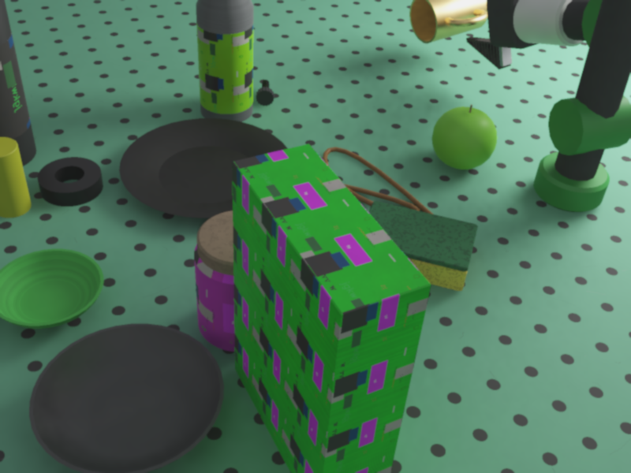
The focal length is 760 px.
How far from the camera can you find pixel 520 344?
718mm

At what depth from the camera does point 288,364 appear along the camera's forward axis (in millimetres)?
534

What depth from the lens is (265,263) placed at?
1.713 ft

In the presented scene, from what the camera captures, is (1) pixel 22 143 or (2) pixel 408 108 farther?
(2) pixel 408 108

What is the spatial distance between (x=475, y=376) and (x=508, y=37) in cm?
47.0

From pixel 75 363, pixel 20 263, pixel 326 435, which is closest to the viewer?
pixel 326 435

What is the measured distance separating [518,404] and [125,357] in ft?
1.130

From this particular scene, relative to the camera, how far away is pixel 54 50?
110.6 centimetres

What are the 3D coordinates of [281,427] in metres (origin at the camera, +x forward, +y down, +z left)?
(0.590, 0.148, 0.027)

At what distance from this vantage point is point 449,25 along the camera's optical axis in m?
1.041

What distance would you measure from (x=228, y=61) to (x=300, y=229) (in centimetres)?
50.1

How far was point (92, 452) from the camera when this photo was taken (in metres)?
0.595

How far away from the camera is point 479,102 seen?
106.2 cm

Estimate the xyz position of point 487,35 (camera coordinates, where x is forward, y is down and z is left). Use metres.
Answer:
(1.229, -0.325, -0.276)

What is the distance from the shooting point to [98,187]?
84.9 centimetres

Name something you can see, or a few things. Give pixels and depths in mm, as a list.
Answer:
- plate [192,164]: 902 mm
- sponge [430,242]: 772 mm
- bolt [265,94]: 1009 mm
- box [321,314]: 452 mm

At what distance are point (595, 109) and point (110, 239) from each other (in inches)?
20.88

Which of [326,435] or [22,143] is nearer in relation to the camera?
[326,435]
